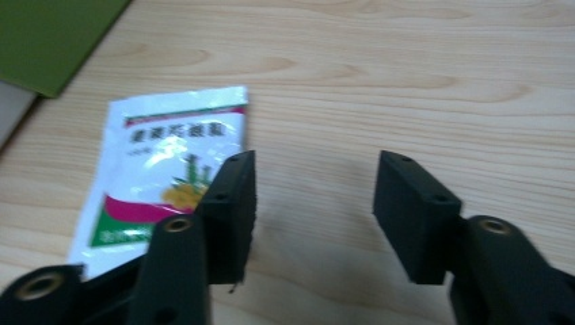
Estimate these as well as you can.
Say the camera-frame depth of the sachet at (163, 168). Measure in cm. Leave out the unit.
12.6
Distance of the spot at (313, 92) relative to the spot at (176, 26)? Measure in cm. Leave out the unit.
10.4
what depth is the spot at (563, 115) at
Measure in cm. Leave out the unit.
13.5
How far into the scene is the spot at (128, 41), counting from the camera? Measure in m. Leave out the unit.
0.183
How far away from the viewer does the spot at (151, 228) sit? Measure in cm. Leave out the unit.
11.3
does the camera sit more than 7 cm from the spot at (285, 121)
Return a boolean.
true
